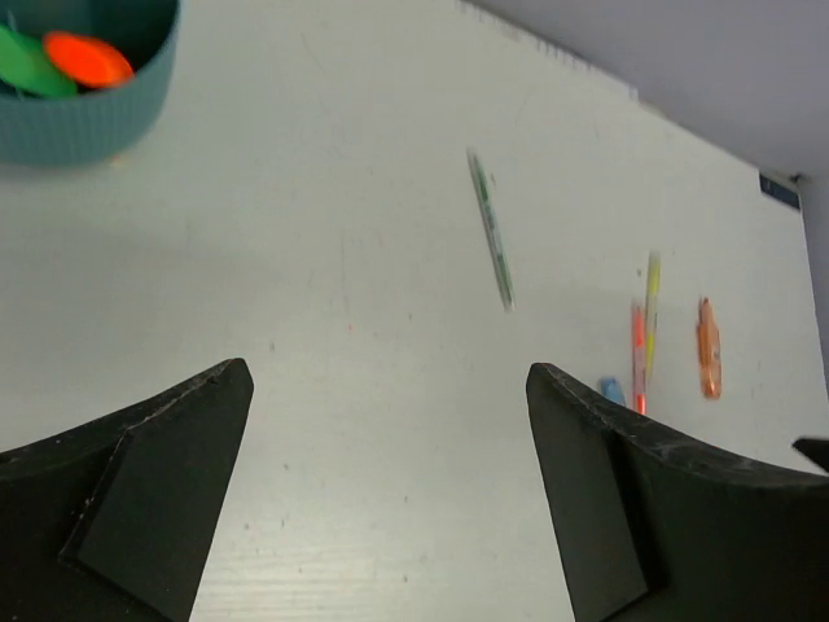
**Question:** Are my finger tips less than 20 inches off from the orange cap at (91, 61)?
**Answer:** Yes

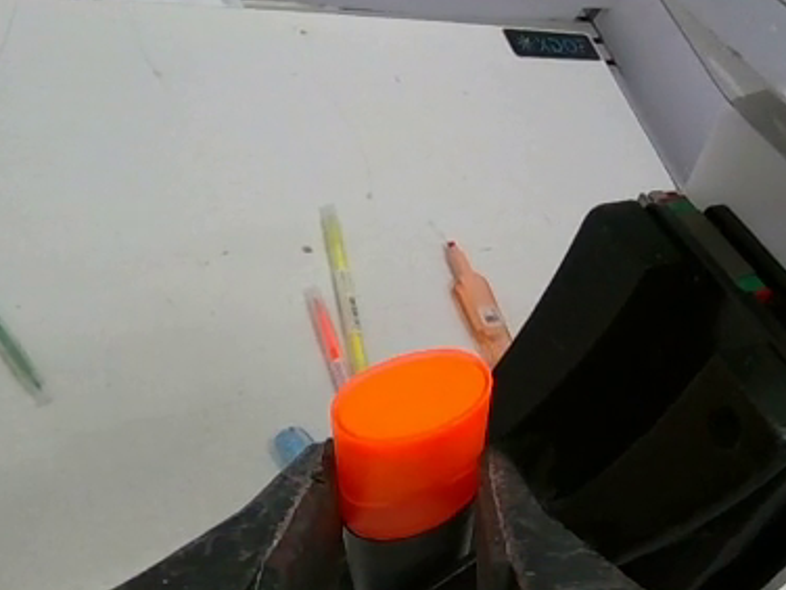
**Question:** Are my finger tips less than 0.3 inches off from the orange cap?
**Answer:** No

